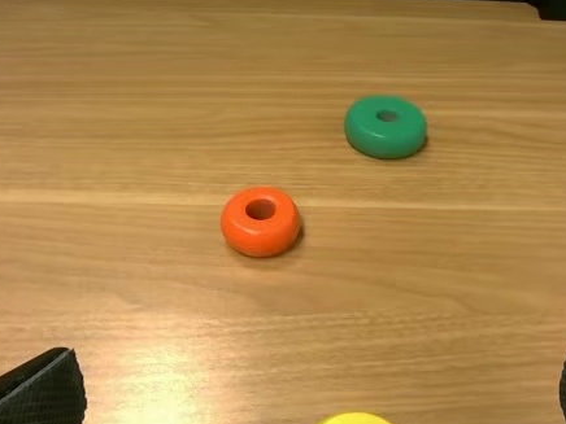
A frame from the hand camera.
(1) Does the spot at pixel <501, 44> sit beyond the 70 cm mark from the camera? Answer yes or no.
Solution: no
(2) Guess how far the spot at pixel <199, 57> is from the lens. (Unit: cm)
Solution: Around 44.7 cm.
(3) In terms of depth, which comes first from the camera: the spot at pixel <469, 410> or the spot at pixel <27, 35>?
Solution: The spot at pixel <469, 410> is closer.
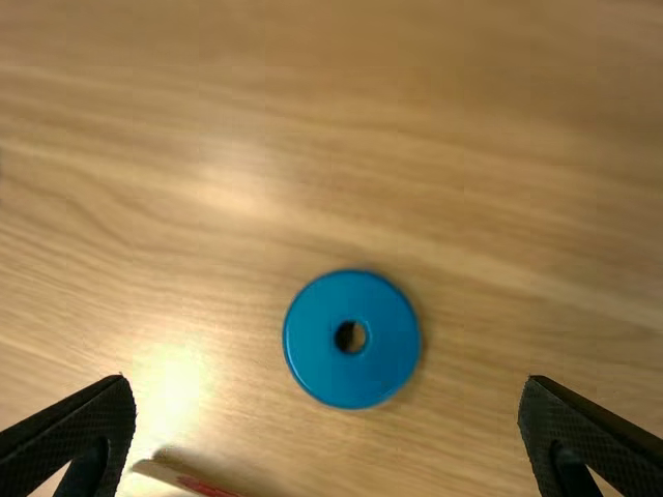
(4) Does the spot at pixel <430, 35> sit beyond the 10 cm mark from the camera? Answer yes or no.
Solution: yes
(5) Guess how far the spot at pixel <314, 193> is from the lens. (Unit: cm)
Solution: Around 22.0 cm.
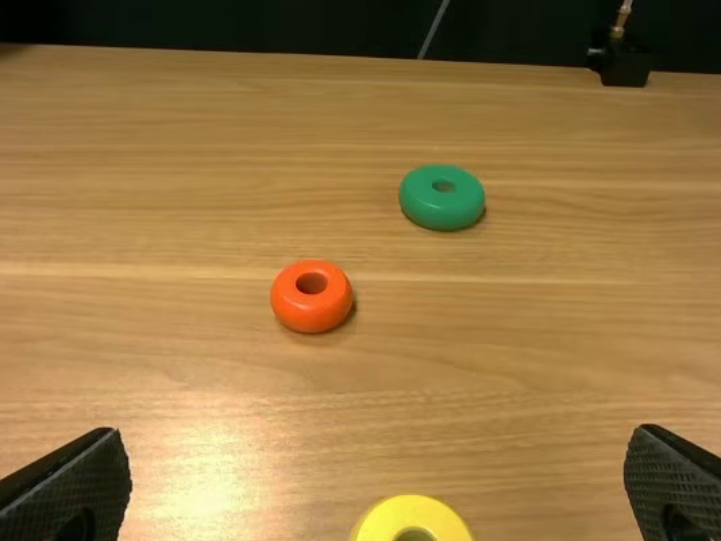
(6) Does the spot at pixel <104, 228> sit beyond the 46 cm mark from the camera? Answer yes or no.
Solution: no
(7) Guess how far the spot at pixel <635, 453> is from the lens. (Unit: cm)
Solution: Around 7.8 cm.
